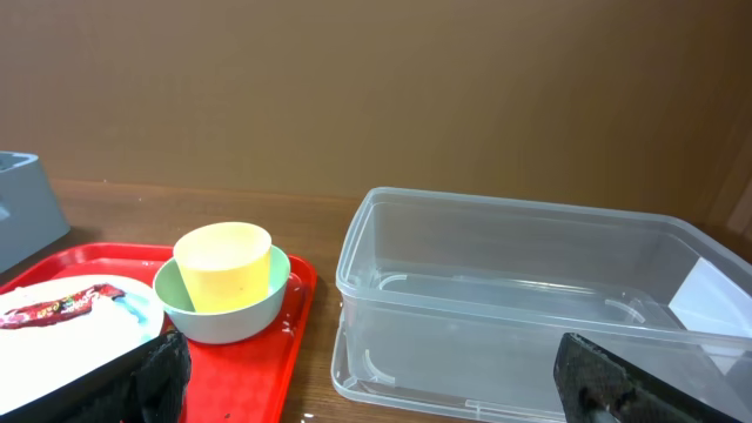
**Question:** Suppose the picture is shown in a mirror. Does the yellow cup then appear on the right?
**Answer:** yes

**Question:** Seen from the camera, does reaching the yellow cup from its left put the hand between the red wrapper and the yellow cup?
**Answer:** yes

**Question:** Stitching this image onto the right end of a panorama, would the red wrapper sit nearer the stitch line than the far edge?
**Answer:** yes

